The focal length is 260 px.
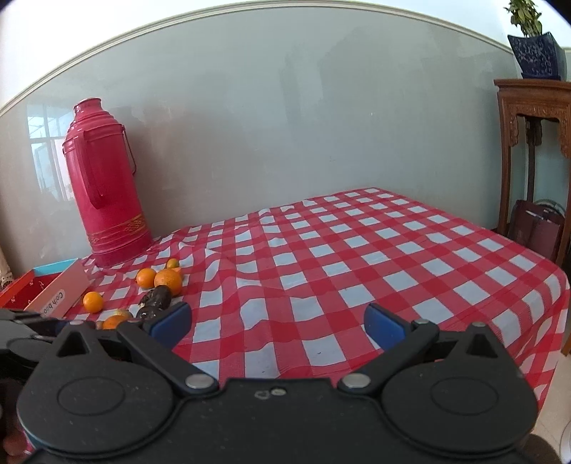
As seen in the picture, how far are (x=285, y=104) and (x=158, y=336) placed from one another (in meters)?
0.631

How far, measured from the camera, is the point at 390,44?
22.27 inches

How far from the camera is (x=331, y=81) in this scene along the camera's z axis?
590 millimetres

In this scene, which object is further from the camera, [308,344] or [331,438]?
[308,344]

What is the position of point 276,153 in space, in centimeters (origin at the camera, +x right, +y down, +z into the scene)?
(-0.8, -22.0, 63.3)

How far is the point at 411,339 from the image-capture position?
0.242 feet

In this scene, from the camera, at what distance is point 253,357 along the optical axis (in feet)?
0.705

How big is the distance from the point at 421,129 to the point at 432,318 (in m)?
0.682

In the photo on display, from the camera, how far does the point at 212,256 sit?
1.370 ft

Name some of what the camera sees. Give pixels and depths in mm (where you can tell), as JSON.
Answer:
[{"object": "blue plant pot", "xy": [537, 53]}, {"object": "fruit", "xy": [156, 298], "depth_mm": 292}, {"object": "carved wooden stand", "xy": [531, 142]}]

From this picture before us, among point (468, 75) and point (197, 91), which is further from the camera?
point (468, 75)

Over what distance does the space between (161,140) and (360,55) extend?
57.6 cm

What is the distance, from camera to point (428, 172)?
0.721 meters

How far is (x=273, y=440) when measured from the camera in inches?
1.55

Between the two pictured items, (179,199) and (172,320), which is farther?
(179,199)

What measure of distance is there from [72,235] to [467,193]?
4.260ft

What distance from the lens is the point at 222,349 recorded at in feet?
0.777

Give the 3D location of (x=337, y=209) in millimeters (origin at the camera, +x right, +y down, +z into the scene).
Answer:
(124, -71, 559)
